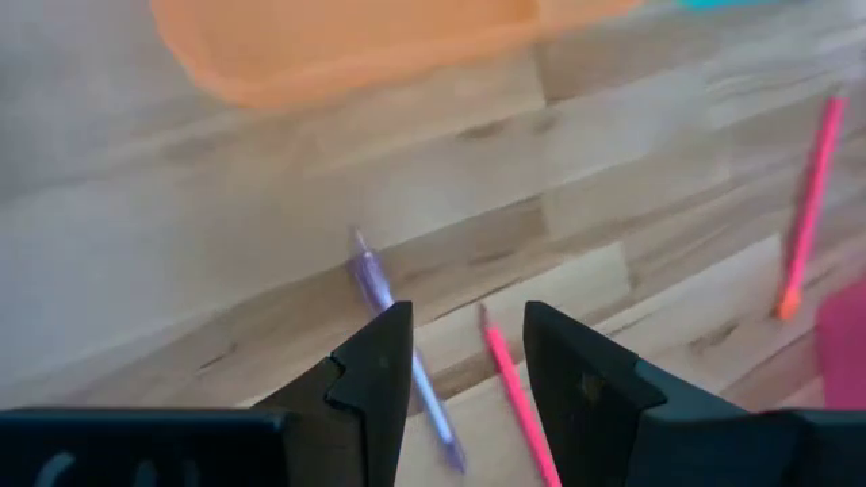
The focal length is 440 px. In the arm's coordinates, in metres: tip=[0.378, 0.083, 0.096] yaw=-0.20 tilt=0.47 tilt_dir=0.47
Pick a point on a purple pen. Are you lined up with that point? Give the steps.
Purple pen: pixel (372, 280)
Going straight down, the gripper lands at: (372, 272)
Offset right in the image: about 0.000 m
Offset up in the image: about -0.004 m
Image right, in the arm's axes = (cos(yaw), sin(yaw)) = (cos(-0.20), sin(-0.20)) = (0.980, -0.199)
Image up, in the arm's axes = (-sin(yaw), cos(yaw)) = (0.199, 0.980)
Move = offset right * image right + offset up * image up = 0.000 * (0.980, -0.199) + (-0.004) * (0.199, 0.980) = (-0.001, -0.004) m
New position = tip + move = (0.378, 0.083) + (-0.001, -0.004) = (0.377, 0.079) m
Distance to move = sqrt((-0.001)^2 + (-0.004)^2) = 0.004 m
Lined up (within 0.02 m)? 0.004 < 0.02, so yes
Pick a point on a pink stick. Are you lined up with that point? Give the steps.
Pink stick: pixel (514, 392)
Going straight down, the gripper lands at: (372, 272)
Offset right in the image: about 0.080 m
Offset up in the image: about -0.072 m
Image right, in the arm's axes = (cos(yaw), sin(yaw)) = (cos(-0.20), sin(-0.20)) = (0.980, -0.199)
Image up, in the arm's axes = (-sin(yaw), cos(yaw)) = (0.199, 0.980)
Move = offset right * image right + offset up * image up = 0.080 * (0.980, -0.199) + (-0.072) * (0.199, 0.980) = (0.064, -0.086) m
New position = tip + move = (0.378, 0.083) + (0.064, -0.086) = (0.442, -0.003) m
Distance to move = sqrt(0.064^2 + (-0.086)^2) = 0.107 m
Lined up (within 0.02 m)? 0.107 >= 0.02, so no
